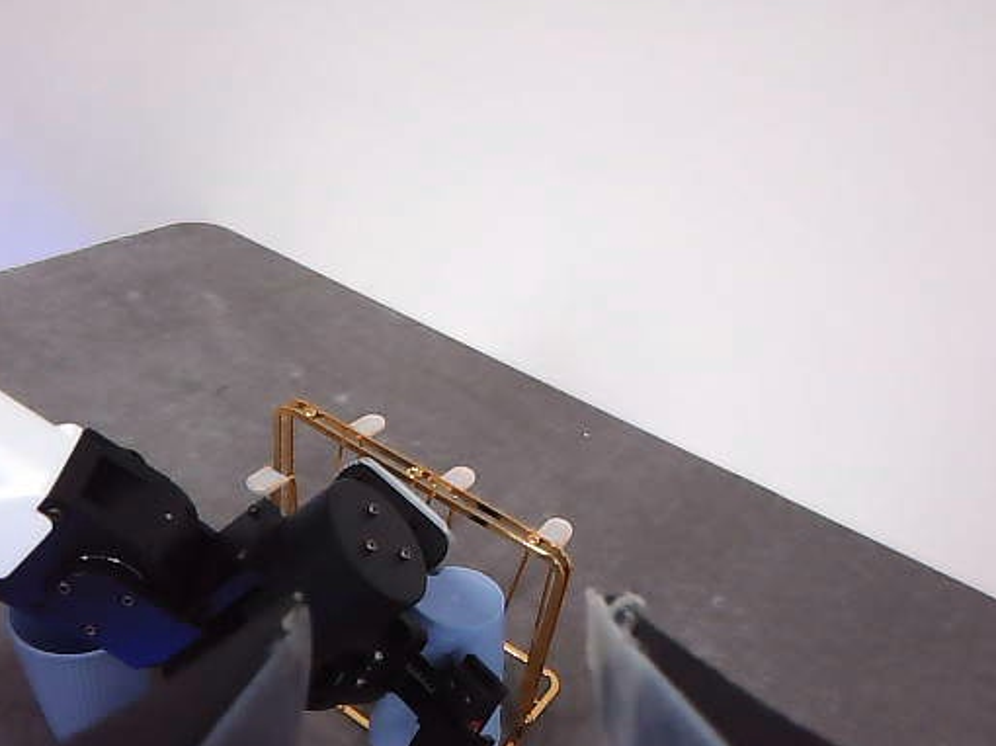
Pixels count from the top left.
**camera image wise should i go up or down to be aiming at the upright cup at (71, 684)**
down

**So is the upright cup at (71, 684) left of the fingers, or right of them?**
left

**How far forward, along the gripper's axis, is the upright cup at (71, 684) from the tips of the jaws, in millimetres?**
302

